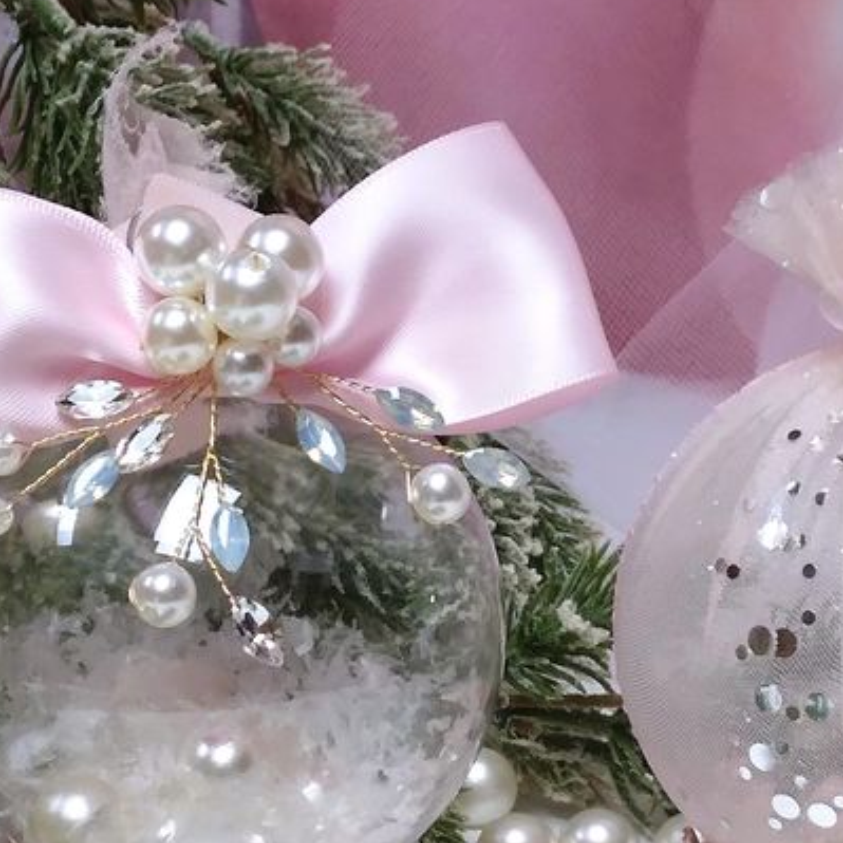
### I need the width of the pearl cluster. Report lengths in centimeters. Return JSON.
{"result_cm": 2.8}

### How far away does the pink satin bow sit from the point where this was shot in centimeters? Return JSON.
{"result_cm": 37.8}

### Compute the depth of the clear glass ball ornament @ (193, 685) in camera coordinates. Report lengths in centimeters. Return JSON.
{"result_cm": 36.8}

